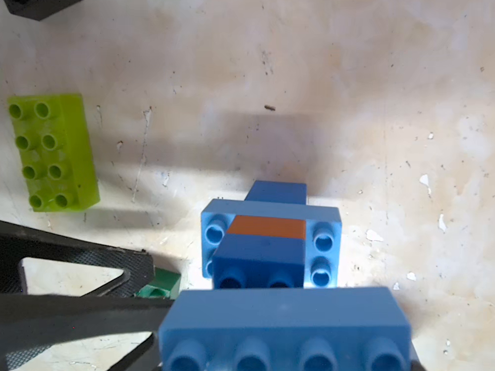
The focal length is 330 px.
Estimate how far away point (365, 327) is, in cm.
8.2
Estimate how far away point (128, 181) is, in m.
0.212
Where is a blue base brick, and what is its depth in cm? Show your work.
Location: (314, 349)
Edges: (162, 367), (409, 366)
Apparent size = √((409 − 162)² + (367 − 366)²) = 247 px
True size ≈ 5.9 cm
Depth = focal length × true size ÷ apparent size = 330 × 5.9 ÷ 247 = 7.9 cm
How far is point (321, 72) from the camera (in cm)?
18.6
